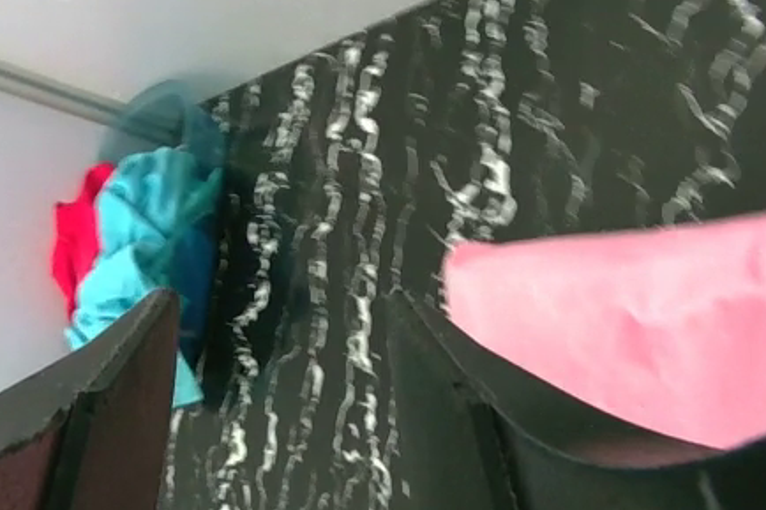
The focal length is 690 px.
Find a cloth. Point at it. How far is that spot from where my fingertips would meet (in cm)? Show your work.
Where the fingertips would meet: at (281, 307), depth ≈ 14.9 cm
Cloth: at (154, 205), depth ≈ 75.3 cm
Ahead = object depth - fingertip depth = 75.3 - 14.9 = 60.4 cm
Right of the fingertips ≈ -14.5 cm
Down from the fingertips ≈ -3.2 cm
Distance = √(ahead² + right² + down²) = √(60.4² + (-14.5)² + (-3.2)²) = 62.2 cm
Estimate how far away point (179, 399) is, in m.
0.71
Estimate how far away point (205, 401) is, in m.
0.74
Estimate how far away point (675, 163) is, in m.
0.41
